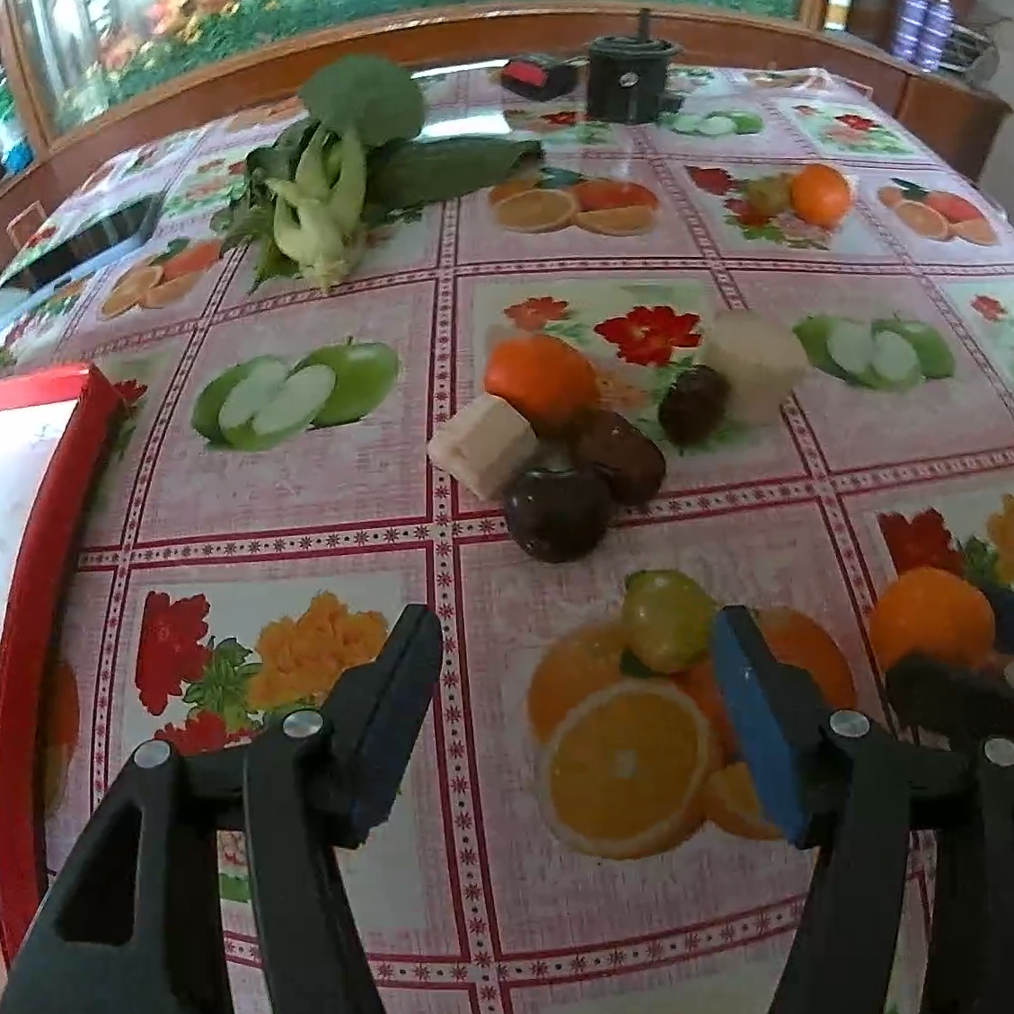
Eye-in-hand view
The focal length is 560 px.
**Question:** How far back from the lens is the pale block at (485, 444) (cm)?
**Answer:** 15

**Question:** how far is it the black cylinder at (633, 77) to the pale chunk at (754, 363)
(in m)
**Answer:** 0.28

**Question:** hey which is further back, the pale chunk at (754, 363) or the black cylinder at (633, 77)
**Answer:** black cylinder

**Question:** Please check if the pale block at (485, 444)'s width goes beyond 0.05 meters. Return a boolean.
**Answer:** false

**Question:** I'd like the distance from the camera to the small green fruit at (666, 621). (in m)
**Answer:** 0.13

